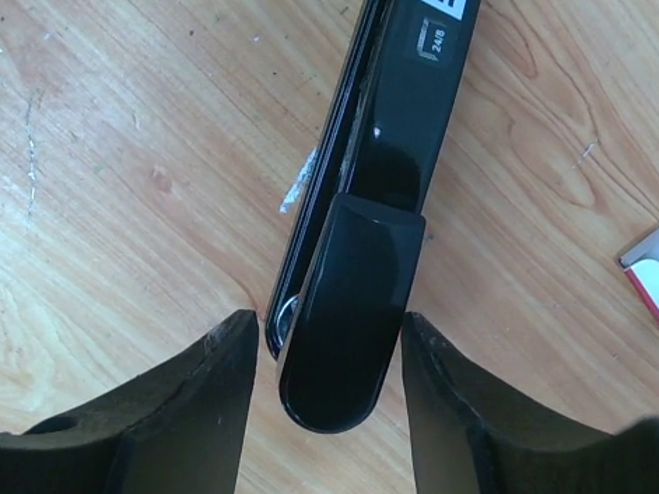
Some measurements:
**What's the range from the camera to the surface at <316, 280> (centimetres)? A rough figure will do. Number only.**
14

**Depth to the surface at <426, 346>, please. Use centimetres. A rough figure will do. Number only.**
11

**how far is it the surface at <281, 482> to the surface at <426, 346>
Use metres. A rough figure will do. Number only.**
0.13

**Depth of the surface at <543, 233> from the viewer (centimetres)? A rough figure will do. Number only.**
20

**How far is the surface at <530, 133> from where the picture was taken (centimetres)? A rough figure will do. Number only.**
19

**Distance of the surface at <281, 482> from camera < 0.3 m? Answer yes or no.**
Yes

